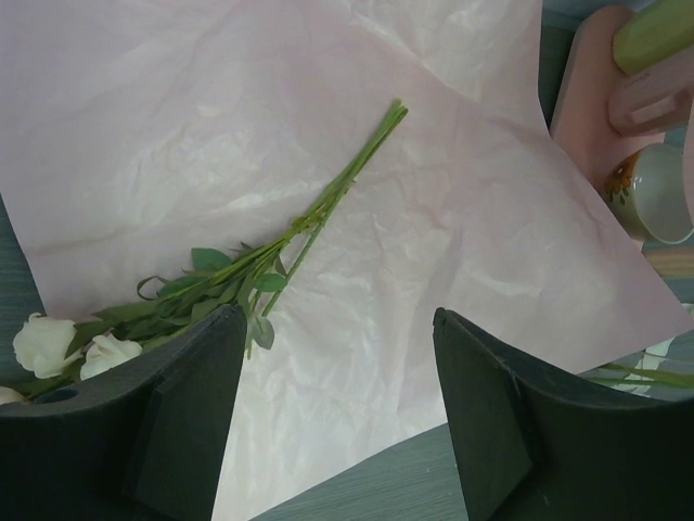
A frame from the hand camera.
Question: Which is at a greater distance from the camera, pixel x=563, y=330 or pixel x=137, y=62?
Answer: pixel x=563, y=330

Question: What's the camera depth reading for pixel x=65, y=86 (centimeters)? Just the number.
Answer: 34.3

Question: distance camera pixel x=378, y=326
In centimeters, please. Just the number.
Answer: 43.2

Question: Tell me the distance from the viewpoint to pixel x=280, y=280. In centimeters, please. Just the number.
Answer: 36.3

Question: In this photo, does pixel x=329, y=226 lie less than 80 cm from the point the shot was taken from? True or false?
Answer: true

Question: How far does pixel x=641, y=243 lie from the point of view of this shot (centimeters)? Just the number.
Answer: 48.4

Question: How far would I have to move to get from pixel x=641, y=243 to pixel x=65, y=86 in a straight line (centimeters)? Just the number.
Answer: 59.7

